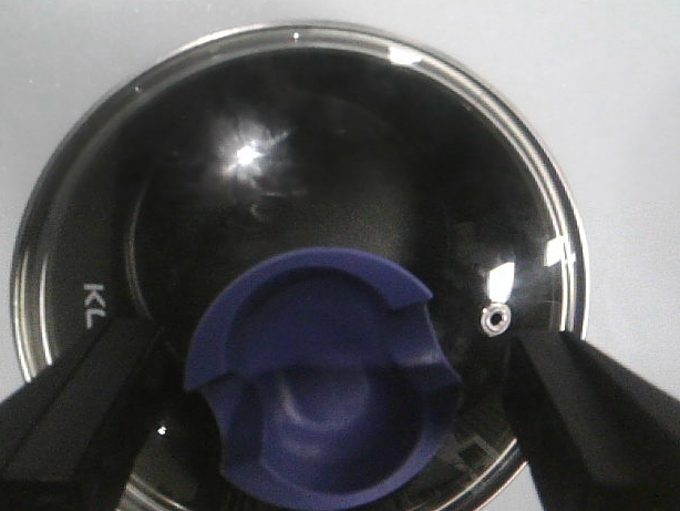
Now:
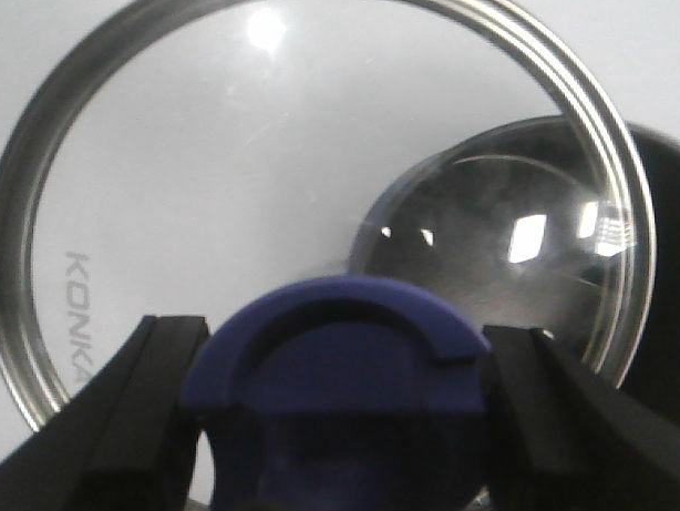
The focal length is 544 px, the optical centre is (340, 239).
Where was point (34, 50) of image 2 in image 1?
out of view
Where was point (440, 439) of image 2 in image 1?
moved
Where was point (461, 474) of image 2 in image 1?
on the gripper
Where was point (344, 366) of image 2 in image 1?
moved
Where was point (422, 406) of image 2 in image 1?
moved
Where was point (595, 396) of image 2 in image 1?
on the gripper
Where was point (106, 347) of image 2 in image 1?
out of view
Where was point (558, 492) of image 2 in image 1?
on the gripper
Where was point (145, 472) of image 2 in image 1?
on the gripper
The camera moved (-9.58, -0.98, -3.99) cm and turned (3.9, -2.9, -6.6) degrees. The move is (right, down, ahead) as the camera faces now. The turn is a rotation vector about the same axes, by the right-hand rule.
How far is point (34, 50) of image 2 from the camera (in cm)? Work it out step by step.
In image 1: out of view, so can't triangulate
Depth by eye ≈ 26.4 cm
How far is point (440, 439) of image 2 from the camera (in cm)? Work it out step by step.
In image 1: it moved, so can't triangulate
Depth by eye ≈ 9.1 cm
